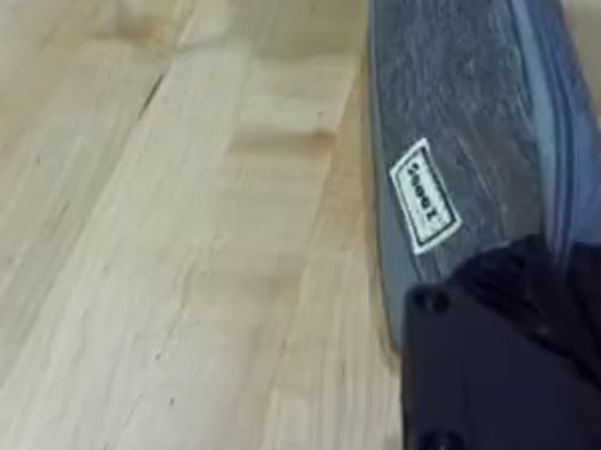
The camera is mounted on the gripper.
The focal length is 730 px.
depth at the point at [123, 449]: 25.1 centimeters
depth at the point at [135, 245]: 29.9 centimeters
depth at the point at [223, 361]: 26.5 centimeters
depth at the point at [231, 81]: 35.0 centimeters
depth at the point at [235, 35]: 36.9 centimeters
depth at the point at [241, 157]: 32.1 centimeters
